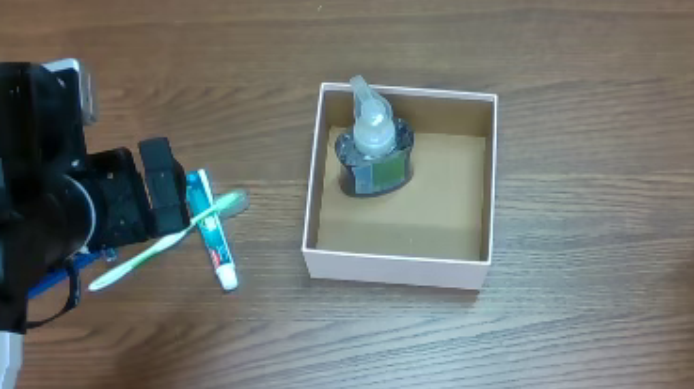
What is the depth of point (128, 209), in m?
0.575
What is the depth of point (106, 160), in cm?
57.1
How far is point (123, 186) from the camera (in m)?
0.573
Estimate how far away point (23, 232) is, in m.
0.435
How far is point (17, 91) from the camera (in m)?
0.476
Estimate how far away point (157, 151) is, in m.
0.594
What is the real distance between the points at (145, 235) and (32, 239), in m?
0.132
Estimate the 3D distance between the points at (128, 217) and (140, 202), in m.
0.013
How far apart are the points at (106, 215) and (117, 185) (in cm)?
2.2
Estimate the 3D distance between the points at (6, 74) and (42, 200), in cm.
7.8
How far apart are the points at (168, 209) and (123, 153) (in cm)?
5.1
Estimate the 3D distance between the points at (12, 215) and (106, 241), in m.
0.144
